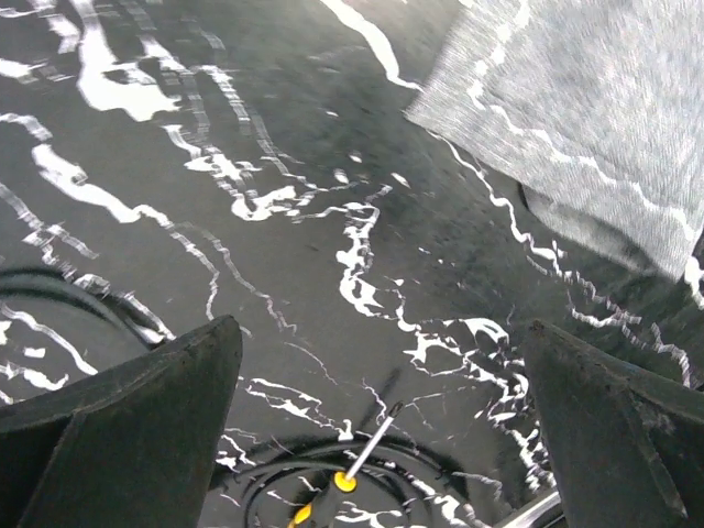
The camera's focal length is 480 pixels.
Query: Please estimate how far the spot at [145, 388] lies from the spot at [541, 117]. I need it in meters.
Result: It comes to 0.174 m.
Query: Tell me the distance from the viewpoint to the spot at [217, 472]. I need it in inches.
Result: About 12.7 in.
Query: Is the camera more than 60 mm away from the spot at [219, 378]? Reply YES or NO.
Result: YES
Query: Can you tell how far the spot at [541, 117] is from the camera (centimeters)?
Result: About 19.1 cm from the camera.
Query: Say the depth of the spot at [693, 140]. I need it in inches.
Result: Roughly 7.1 in from the viewpoint.
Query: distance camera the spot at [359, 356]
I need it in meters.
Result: 0.279 m or so.
